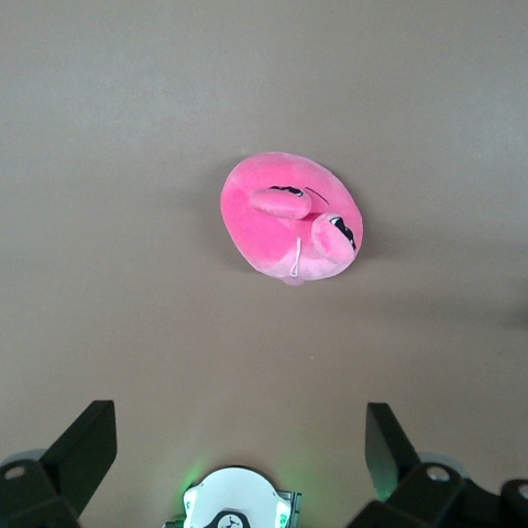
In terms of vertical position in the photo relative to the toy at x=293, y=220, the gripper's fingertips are further down.
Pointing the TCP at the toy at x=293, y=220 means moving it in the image up.
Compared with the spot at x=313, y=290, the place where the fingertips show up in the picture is lower.
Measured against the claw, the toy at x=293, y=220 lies right.
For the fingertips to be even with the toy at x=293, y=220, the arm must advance 29.9 centimetres.
